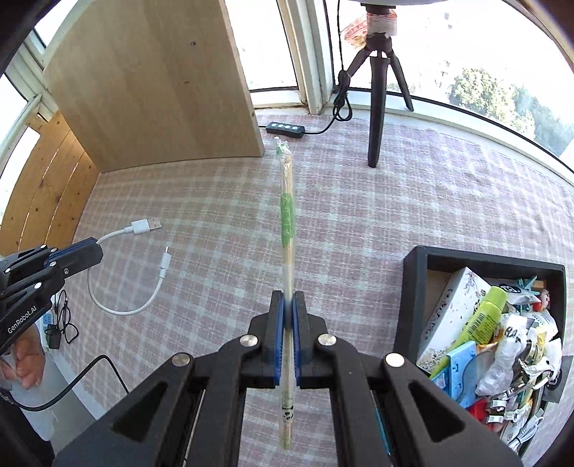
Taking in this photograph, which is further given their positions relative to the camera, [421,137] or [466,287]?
[421,137]

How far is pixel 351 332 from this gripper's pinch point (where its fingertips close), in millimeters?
137

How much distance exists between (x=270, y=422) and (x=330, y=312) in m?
0.160

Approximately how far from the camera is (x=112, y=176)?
0.433m

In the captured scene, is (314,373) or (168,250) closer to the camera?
(314,373)

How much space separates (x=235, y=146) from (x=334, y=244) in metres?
0.215

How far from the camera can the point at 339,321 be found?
0.233 metres

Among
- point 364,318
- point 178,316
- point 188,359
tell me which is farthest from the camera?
point 178,316

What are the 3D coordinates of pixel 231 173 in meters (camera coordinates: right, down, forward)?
(-0.090, -0.107, 0.339)

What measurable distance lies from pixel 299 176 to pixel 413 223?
17.3 cm

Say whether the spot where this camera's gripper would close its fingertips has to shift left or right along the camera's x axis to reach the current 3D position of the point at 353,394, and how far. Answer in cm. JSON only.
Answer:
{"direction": "right", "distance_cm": 1.8}

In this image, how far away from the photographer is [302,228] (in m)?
0.284

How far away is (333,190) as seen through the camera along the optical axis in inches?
11.57

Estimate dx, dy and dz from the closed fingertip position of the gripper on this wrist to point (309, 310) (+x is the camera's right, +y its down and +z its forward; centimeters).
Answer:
(2.5, 4.4, 11.5)

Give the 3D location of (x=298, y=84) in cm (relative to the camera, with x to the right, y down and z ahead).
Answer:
(1.8, -25.3, 29.6)

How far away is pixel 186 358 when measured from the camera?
6.4cm

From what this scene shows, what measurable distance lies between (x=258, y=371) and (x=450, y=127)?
0.473 metres

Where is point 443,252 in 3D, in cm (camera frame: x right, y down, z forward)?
(16.5, 1.3, 19.1)

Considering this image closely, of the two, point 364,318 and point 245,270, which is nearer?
point 364,318

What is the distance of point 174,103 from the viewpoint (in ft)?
0.825

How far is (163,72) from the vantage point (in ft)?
0.665

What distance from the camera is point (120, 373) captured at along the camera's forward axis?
0.248 m

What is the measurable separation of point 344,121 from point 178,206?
320 mm

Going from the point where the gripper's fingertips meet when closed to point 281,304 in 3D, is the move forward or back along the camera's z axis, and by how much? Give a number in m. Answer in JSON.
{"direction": "back", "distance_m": 0.024}

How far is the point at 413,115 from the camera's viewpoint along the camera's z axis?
0.310m

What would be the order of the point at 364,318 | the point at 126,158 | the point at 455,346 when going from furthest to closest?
the point at 126,158
the point at 364,318
the point at 455,346
